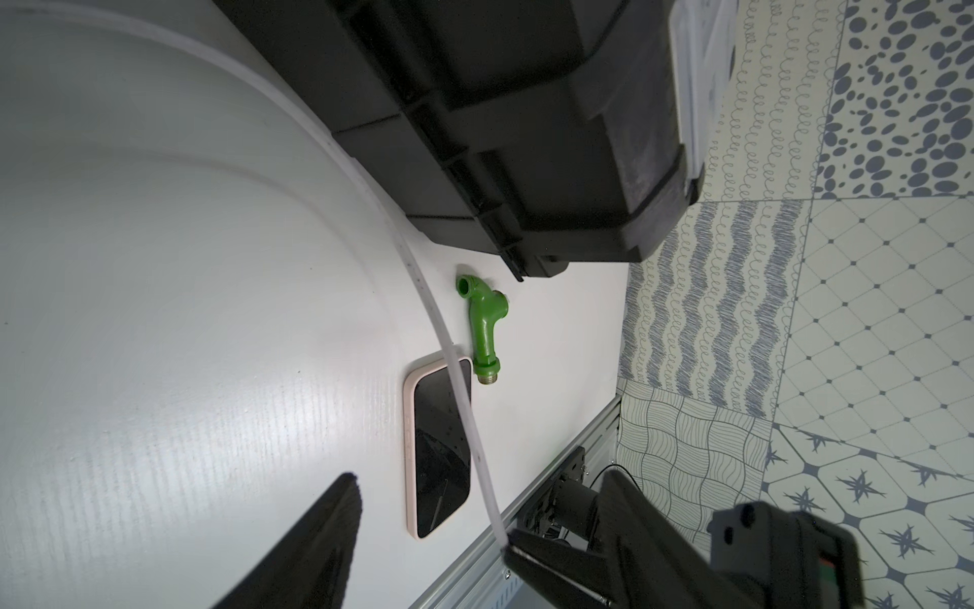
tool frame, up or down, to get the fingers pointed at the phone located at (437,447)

down

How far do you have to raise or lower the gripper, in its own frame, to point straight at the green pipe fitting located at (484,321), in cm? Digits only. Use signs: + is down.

7

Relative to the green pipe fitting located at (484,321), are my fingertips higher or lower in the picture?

lower

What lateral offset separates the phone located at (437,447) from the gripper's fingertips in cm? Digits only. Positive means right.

-4

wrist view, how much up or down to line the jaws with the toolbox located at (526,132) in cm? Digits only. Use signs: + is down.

-8

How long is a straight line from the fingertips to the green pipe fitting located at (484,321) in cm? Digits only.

23

